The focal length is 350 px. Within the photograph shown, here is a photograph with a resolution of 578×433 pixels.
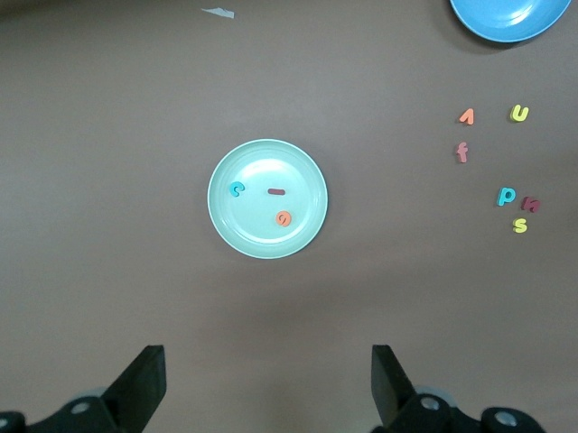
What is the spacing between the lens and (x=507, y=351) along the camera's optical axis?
62.7 cm

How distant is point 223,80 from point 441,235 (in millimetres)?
451

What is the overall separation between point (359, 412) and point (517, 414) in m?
0.633

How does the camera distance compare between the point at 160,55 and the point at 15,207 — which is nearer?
the point at 160,55

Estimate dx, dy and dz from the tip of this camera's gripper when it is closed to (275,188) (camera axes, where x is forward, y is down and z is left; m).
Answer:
(0.425, -0.115, 0.016)

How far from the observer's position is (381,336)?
626mm

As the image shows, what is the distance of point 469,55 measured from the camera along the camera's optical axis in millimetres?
562

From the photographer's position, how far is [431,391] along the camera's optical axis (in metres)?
0.633

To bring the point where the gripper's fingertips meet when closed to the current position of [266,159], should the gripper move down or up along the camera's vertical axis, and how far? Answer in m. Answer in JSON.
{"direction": "up", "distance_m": 0.164}

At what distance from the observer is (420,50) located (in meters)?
0.562

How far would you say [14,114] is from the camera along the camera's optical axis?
585mm

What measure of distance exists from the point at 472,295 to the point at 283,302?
33.5 centimetres

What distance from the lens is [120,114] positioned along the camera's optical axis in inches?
22.91

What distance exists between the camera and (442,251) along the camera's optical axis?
1.985 ft

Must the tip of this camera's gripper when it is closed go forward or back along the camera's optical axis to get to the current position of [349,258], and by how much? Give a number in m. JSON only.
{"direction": "forward", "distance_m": 0.445}

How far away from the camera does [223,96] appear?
57.6cm

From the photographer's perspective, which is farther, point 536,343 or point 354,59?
point 536,343

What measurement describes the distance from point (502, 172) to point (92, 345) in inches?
31.02

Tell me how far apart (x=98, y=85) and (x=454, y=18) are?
1.936ft

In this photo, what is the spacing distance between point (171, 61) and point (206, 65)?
5.8 cm

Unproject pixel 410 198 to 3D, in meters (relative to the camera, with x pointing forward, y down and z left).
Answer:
(0.594, -0.038, -0.202)

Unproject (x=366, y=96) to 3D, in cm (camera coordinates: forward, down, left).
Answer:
(57.3, -20.5, -12.2)

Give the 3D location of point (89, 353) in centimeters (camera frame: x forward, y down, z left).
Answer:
(64.0, 24.5, 37.2)

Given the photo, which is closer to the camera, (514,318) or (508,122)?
(508,122)

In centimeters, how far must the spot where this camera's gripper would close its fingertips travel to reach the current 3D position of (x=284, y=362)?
51.1
